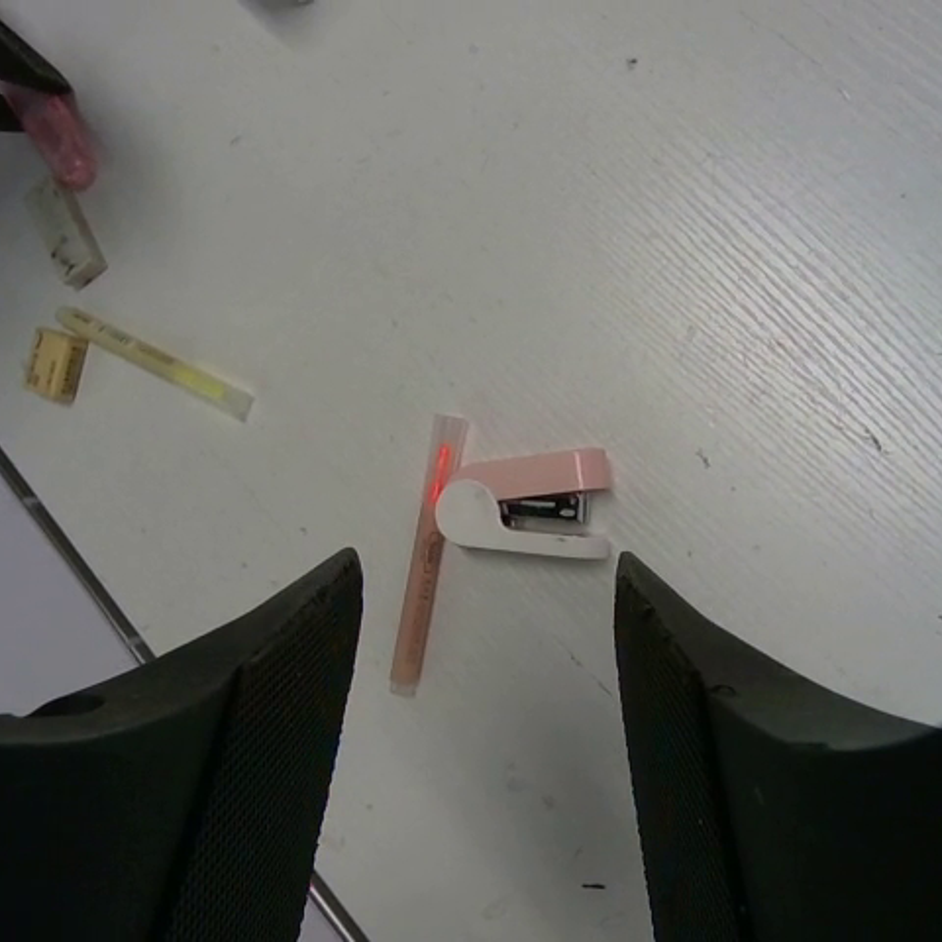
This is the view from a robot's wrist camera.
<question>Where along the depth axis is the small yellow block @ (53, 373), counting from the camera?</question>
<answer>37.5 centimeters.</answer>
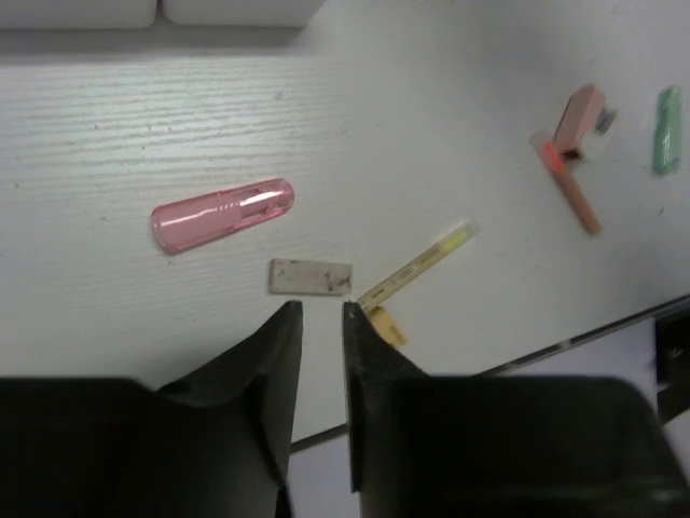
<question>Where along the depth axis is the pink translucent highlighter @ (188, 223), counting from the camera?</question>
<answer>23.8 centimeters.</answer>
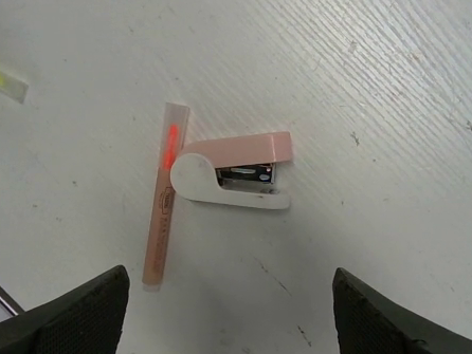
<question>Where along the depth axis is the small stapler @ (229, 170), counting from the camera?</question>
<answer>23.0 centimeters.</answer>
